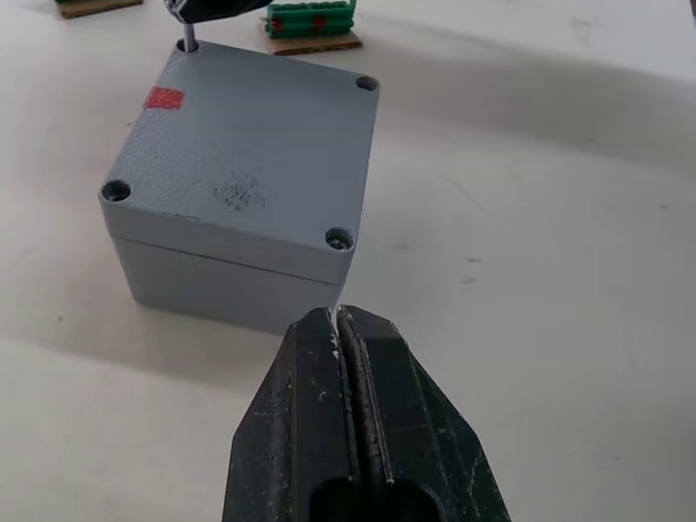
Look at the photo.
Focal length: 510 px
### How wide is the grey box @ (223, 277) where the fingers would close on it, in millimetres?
71 mm

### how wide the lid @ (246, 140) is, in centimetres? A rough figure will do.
7 cm

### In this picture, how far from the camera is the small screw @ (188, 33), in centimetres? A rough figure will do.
17 cm

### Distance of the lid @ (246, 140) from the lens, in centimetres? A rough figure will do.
15 cm

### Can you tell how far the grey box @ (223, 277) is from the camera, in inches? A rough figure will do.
6 in

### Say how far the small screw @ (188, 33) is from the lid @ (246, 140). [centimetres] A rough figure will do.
5 cm

